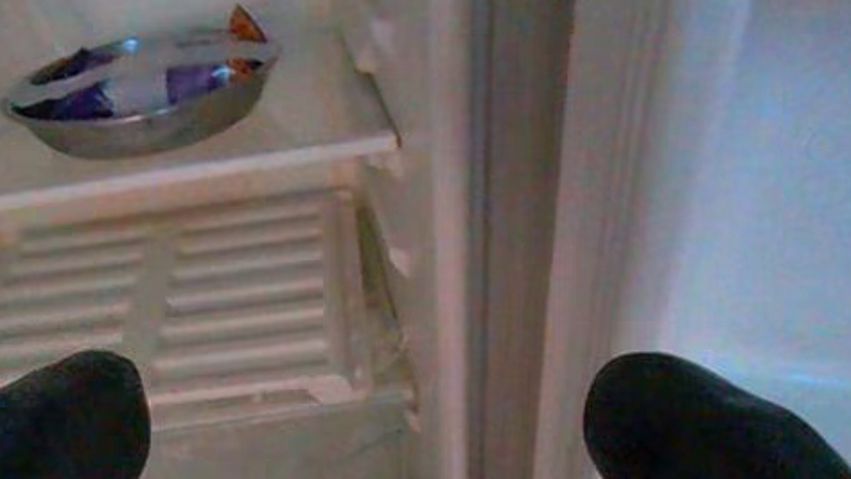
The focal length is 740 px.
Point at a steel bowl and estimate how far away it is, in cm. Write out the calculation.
Location: (189, 121)
Endpoints: (32, 132), (258, 99)
Apparent size = √((258 - 32)² + (132 - 99)²) = 228 px
True size ≈ 12.1 cm
Distance from the camera = focal length × true size / apparent size = 740 × 12.1 / 228 = 39.3 cm
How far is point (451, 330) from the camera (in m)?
0.321
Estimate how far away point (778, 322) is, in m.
0.218
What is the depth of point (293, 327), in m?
0.494
